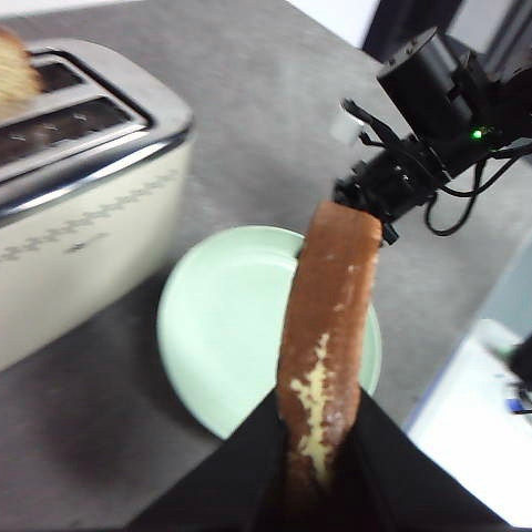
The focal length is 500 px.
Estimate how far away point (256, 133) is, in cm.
75.6
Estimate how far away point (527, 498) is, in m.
0.492
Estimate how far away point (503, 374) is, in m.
0.589
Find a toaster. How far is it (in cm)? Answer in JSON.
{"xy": [54, 221], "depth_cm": 32.6}
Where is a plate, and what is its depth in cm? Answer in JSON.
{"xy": [221, 331], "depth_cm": 46.8}
